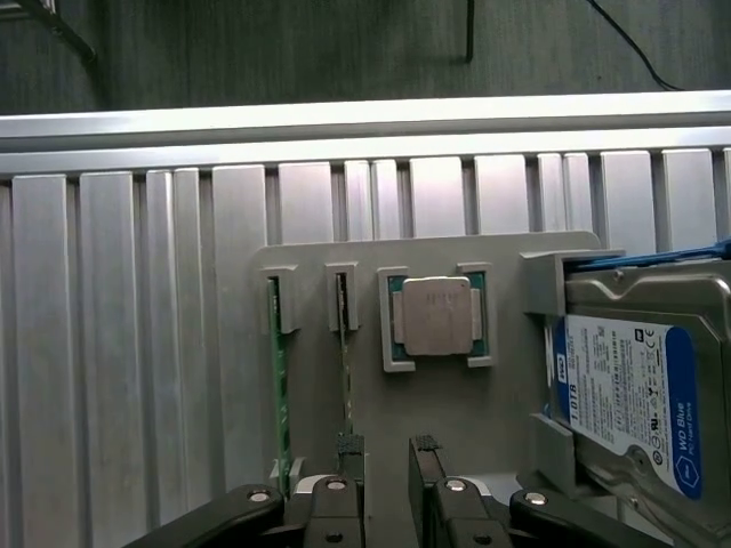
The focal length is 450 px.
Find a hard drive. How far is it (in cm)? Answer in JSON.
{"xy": [641, 383], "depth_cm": 17.5}
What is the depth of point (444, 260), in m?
0.266
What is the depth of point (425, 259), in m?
0.266
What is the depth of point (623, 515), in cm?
27.1
